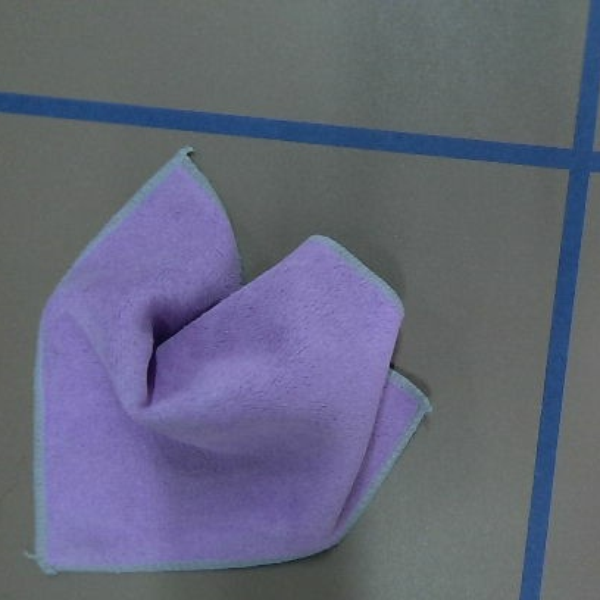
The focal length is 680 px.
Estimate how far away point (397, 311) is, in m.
0.318
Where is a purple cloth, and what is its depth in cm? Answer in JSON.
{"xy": [224, 422], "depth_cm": 28.6}
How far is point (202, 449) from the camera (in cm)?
34.0
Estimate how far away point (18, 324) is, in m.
0.348
